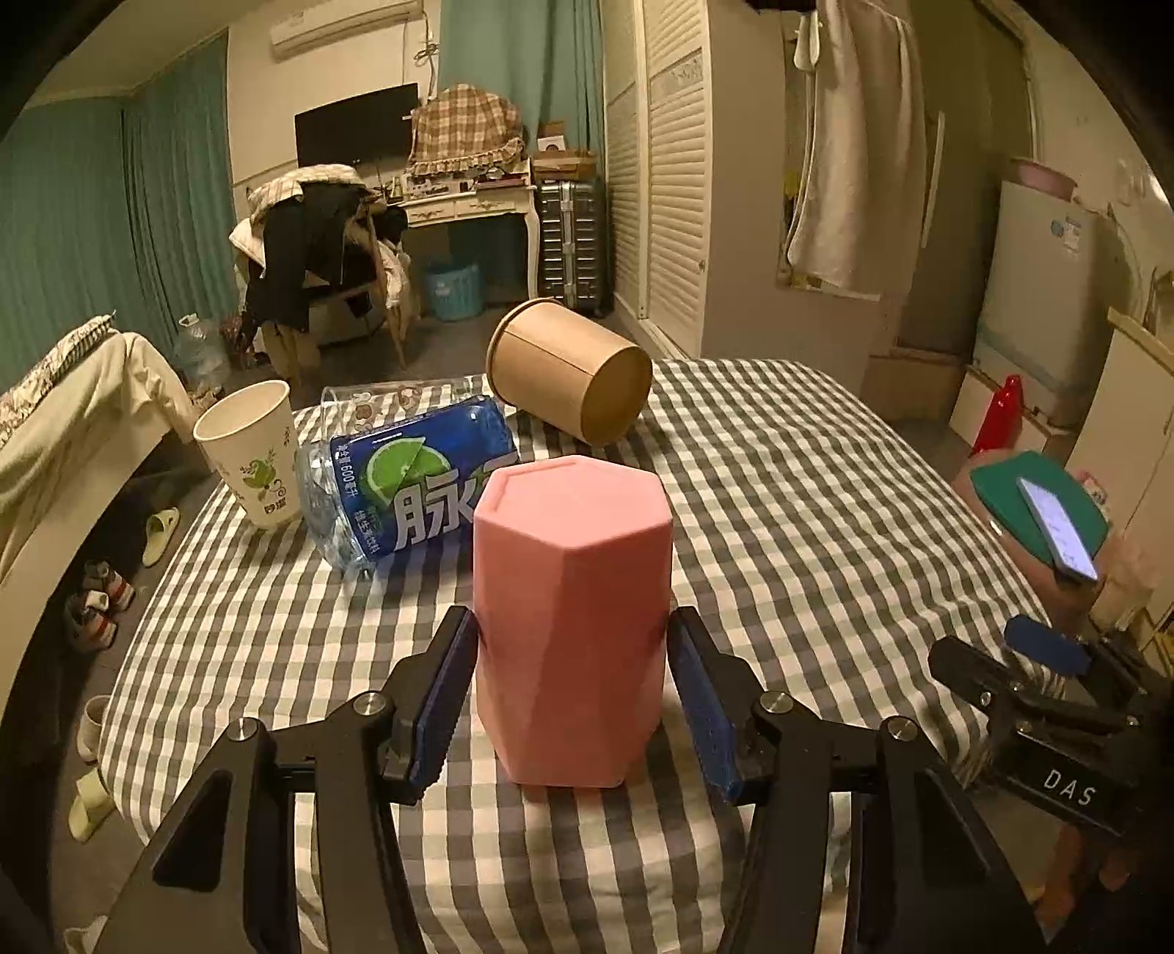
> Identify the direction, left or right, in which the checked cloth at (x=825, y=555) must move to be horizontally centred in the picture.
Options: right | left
left
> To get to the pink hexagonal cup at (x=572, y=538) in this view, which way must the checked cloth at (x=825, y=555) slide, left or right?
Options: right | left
left
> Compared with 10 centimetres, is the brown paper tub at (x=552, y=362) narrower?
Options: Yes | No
Yes
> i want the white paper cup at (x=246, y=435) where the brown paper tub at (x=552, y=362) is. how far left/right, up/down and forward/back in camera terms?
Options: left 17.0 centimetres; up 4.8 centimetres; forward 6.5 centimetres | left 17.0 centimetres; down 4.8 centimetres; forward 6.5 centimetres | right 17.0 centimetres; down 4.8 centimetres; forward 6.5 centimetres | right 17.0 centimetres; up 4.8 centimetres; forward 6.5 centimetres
right 17.0 centimetres; up 4.8 centimetres; forward 6.5 centimetres
